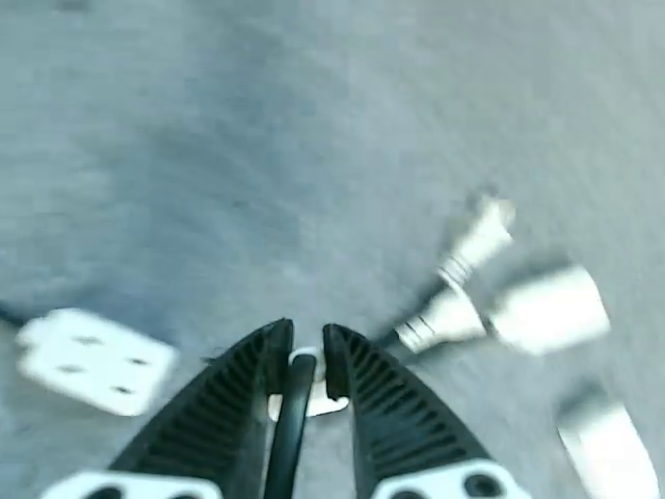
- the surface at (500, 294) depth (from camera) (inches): 10.3
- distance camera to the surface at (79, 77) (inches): 9.3
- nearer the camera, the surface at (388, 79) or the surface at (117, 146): surface at (117, 146)
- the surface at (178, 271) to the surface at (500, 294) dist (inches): 6.7
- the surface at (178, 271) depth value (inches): 8.9
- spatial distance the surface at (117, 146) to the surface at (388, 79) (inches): 6.0
